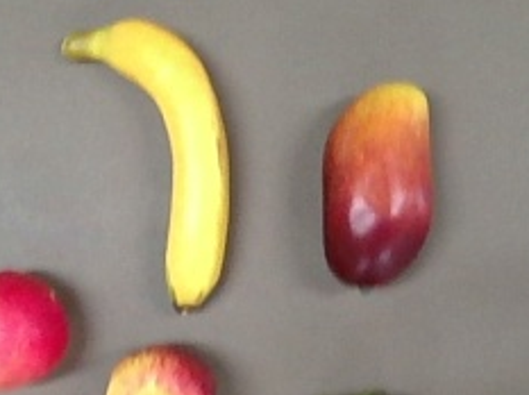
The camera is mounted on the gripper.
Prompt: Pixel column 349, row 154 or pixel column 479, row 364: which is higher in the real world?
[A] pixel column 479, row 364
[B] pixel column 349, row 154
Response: B

